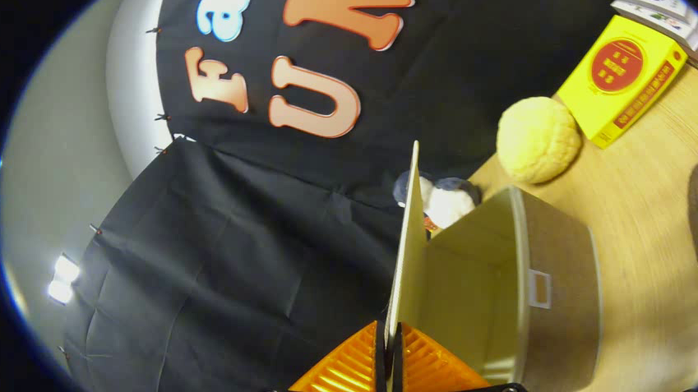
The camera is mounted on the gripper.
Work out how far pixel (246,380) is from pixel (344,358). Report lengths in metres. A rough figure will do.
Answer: Roughly 0.90 m.
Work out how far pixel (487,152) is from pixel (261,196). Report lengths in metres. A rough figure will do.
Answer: Roughly 0.86 m.
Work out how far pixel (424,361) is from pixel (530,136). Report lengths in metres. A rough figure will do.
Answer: Roughly 0.40 m.
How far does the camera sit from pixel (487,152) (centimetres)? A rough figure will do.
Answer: The depth is 73 cm.
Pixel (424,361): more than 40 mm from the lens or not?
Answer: Yes.
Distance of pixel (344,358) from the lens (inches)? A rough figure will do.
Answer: It's roughly 4 in from the lens.
